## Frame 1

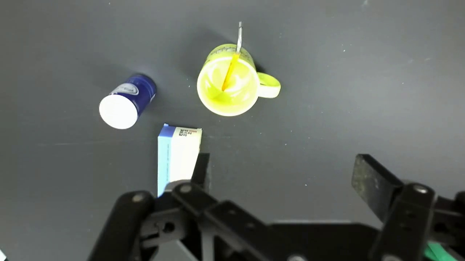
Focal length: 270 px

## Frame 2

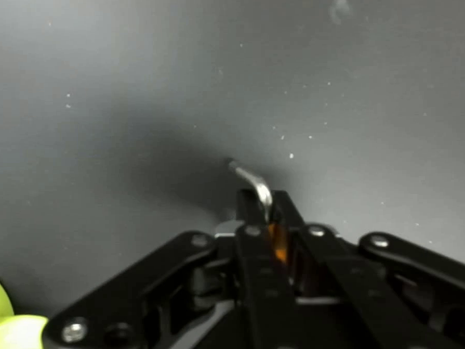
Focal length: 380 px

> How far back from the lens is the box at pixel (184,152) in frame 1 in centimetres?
47.3 cm
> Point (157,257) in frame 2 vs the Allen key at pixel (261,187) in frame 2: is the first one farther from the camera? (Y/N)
N
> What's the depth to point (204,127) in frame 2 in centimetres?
18.1 cm
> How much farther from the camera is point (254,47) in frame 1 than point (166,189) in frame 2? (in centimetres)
25.2 cm
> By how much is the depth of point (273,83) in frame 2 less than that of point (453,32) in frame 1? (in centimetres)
24.0 cm
